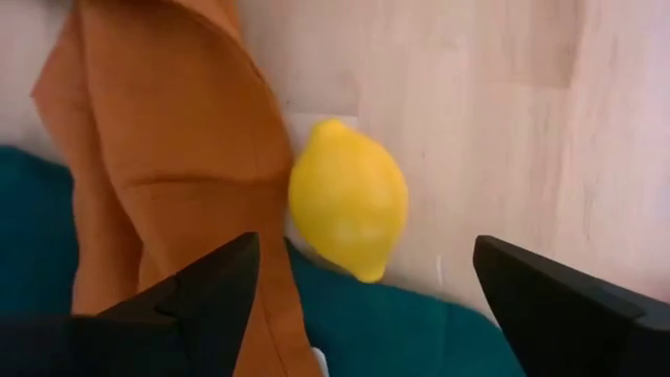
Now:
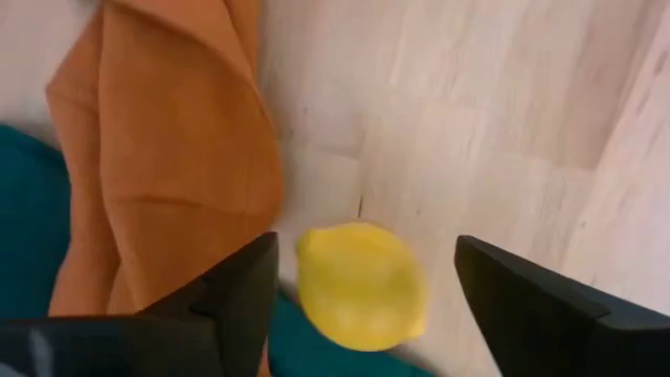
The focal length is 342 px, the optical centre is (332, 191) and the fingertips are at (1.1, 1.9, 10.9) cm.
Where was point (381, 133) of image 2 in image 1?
[374, 86]
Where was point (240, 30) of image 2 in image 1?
[225, 1]
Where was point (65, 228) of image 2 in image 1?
[72, 238]
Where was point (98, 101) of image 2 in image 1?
[90, 93]
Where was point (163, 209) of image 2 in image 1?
[177, 187]
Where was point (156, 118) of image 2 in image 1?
[154, 100]
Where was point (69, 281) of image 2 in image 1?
[87, 280]
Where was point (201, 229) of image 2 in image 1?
[217, 202]
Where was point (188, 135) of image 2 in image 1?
[189, 111]
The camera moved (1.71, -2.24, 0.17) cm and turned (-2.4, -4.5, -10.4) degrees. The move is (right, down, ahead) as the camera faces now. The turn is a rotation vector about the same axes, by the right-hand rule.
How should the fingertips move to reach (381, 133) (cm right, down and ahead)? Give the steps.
Same point in image 1: (374, 86)
Lens distortion: small
Corrected for the turn = (374, 86) rotated by (2.4, 4.5, 10.4) degrees = (422, 81)
Shift in y = 81 − 133 = -52 px
Pixels from centre = 81 − 191 = -110 px
Depth = (focal length × move down − pixels from centre × move ahead) / shift = (342 × (-2.24) − (-110) × 0.17) / (-52) = (-766.08 − (-18.7)) / (-52) = -747.38 / (-52) = 14.4 cm
Right of the camera = (x − centre x) × depth / focal length = (381 − 332) × 14.4 / 342 = 2.1 cm
Down from the camera = (y − centre y) × depth / focal length = (133 − 191) × 14.4 / 342 = -2.4 cm
From the fingertips = (right, down, depth) − fingertips = (2.1, -2.4, 14.4) − (1.1, 1.9, 10.9) = (1.0, -4.3, 3.5) cm
Between the fingers? no
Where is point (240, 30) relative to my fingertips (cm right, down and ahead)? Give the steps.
Same point in image 1: (225, 1)
Lens distortion: small
Corrected for the turn = (225, 1) rotated by (2.4, 4.5, 10.4) degrees = (289, -29)
Shift in y = -29 − 30 = -59 px
Pixels from centre = -29 − 191 = -220 px
Depth = (focal length × move down − pixels from centre × move ahead) / shift = (342 × (-2.24) − (-220) × 0.17) / (-59) = (-766.08 − (-37.4)) / (-59) = -728.68 / (-59) = 12.4 cm
Right of the camera = (x − centre x) × depth / focal length = (240 − 332) × 12.4 / 342 = -3.3 cm
Down from the camera = (y − centre y) × depth / focal length = (30 − 191) × 12.4 / 342 = -5.8 cm
From the fingertips = (right, down, depth) − fingertips = (-3.3, -5.8, 12.4) − (1.1, 1.9, 10.9) = (-4.4, -7.7, 1.5) cm
Between the fingers? no
